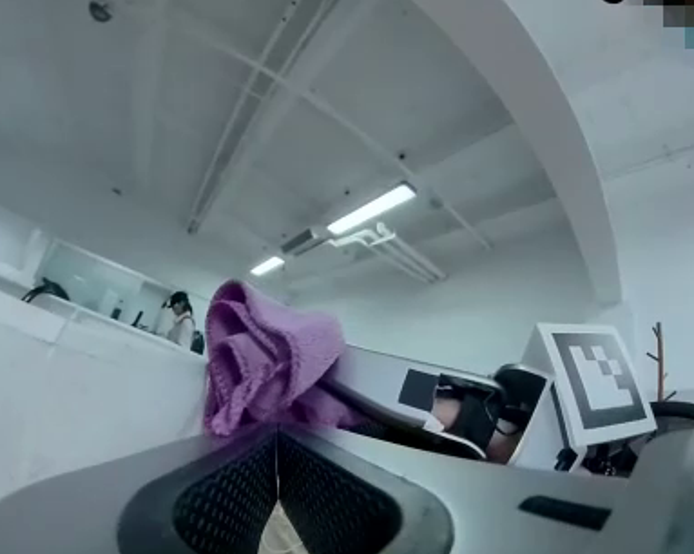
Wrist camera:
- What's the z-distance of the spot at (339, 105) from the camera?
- 8.1 feet
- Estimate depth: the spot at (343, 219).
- 10.2 feet
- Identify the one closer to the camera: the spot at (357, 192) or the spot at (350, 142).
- The spot at (350, 142)
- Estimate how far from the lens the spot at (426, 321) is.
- 12.4 feet
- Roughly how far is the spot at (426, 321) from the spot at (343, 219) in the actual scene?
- 5.9 feet
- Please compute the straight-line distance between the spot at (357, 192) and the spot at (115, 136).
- 12.5 feet
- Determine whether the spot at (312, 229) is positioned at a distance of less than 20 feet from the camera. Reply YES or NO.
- YES
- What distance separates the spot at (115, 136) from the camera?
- 9.8 feet
